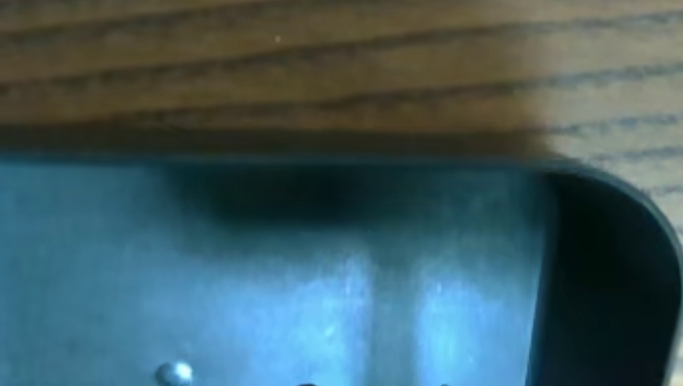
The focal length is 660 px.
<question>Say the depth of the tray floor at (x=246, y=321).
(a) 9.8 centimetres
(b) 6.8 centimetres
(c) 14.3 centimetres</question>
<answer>c</answer>
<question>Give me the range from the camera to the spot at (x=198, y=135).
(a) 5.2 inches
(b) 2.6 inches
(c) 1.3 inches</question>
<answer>a</answer>
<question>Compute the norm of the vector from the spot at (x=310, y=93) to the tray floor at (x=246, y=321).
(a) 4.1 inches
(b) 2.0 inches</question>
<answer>b</answer>
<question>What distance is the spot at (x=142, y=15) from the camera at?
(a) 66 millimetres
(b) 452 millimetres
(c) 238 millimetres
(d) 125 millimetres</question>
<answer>d</answer>
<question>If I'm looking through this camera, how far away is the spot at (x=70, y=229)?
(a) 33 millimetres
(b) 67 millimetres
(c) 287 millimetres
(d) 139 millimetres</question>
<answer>d</answer>
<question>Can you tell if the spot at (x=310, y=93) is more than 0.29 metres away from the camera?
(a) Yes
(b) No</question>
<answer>b</answer>
